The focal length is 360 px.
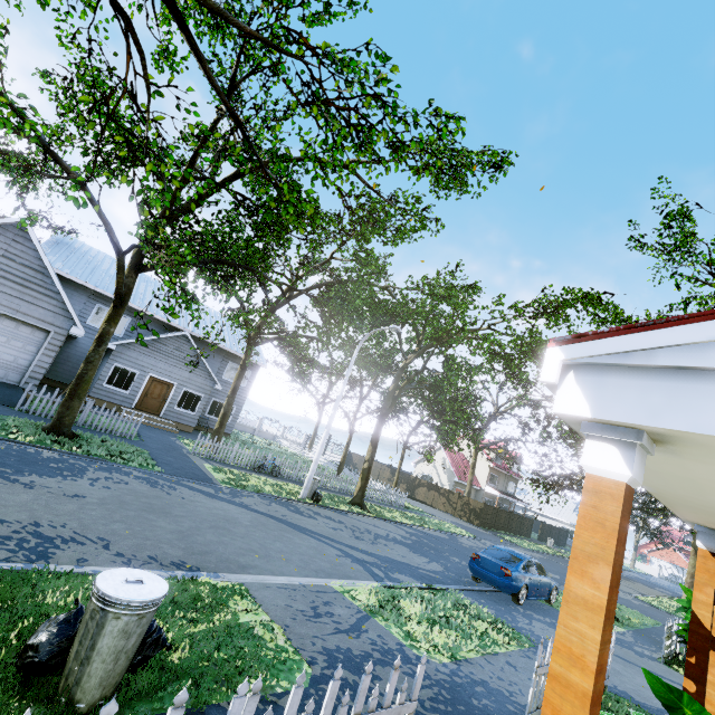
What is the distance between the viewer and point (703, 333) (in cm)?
120

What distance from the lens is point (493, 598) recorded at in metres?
11.6

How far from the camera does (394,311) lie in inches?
766

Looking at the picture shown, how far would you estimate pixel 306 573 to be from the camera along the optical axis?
26.8 ft

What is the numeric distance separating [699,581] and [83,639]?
18.1 ft

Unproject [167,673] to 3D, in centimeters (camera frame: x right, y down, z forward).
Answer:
(-205, 340, 385)

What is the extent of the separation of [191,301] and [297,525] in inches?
314

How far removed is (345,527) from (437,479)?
31093 millimetres

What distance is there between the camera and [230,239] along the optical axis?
13.6 meters

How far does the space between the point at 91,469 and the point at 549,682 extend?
11.9 metres

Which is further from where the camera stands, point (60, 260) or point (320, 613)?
point (60, 260)

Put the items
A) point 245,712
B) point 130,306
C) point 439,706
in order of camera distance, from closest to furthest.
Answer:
point 245,712
point 439,706
point 130,306

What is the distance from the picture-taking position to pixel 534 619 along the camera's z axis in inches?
419

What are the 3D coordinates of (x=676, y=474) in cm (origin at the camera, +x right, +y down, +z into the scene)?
(156, 57, 175)

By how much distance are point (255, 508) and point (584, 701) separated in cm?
1221

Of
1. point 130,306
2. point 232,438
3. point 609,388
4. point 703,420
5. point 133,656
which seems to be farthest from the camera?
point 232,438

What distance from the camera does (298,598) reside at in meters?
6.76

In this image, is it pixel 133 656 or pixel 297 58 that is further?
pixel 297 58

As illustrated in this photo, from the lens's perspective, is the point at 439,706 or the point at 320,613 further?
the point at 320,613

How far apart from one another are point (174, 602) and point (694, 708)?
578cm

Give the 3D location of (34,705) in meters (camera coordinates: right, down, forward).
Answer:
(-2.72, 2.92, 3.00)

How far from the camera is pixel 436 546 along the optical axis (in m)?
16.7

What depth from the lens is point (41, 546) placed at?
5.49m
